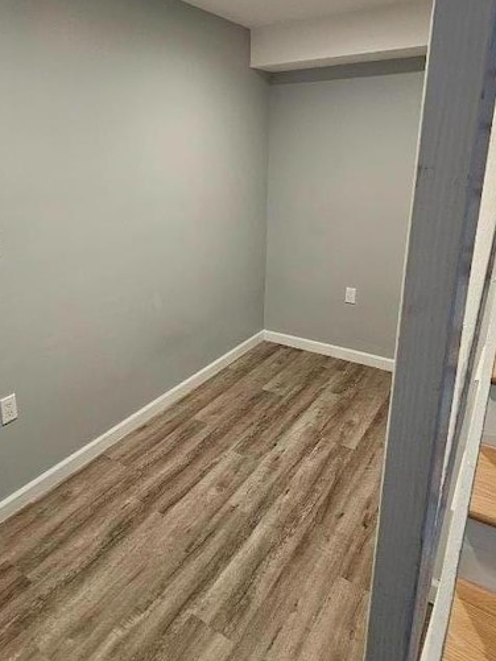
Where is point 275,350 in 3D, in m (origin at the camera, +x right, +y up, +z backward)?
(0.20, -0.13, -3.79)

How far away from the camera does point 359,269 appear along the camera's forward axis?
3371 mm

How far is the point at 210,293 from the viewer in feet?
10.2

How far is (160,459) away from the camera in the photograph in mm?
2445

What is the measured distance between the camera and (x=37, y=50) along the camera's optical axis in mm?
1632

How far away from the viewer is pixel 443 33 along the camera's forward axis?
1.22 feet

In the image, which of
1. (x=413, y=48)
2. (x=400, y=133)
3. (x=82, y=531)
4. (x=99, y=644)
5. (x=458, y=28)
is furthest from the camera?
(x=400, y=133)

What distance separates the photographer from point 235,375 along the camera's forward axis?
133 inches

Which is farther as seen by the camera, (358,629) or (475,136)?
(358,629)

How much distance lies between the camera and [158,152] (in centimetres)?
239

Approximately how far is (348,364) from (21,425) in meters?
2.35

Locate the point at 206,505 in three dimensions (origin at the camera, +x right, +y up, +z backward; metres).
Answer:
(-0.20, -0.76, -2.17)

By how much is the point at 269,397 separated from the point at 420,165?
2.73m

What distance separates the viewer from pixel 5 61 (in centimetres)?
154

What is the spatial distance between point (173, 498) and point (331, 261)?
203cm

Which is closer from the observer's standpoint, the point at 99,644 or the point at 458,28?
the point at 458,28

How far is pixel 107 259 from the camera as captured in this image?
88.0 inches

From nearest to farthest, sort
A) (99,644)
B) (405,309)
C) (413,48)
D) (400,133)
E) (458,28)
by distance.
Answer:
(458,28)
(405,309)
(99,644)
(413,48)
(400,133)

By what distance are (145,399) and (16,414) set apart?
2.84 feet

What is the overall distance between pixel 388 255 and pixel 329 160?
0.79 meters

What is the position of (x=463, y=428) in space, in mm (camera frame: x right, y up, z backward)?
(426, -184, -1004)

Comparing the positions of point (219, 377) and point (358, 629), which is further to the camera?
point (219, 377)

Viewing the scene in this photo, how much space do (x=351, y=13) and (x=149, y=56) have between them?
4.12 ft
